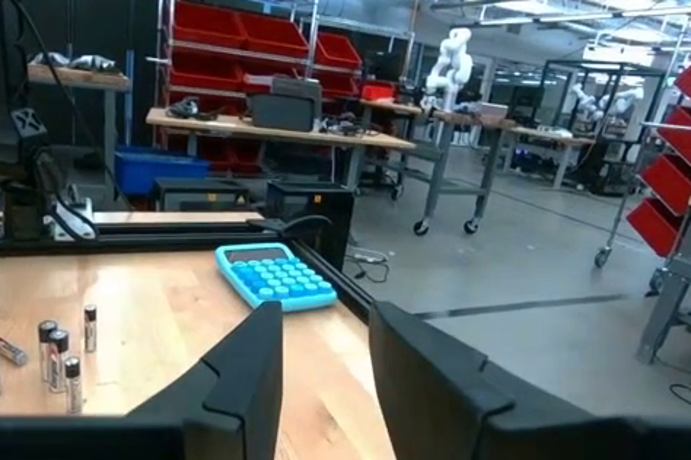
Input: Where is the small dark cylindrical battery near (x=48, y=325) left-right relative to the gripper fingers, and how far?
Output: 7.7 inches left.
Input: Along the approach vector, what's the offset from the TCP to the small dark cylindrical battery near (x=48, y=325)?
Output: 8.9 inches.
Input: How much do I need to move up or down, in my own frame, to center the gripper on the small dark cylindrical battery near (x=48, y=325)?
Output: 5.5 inches down.
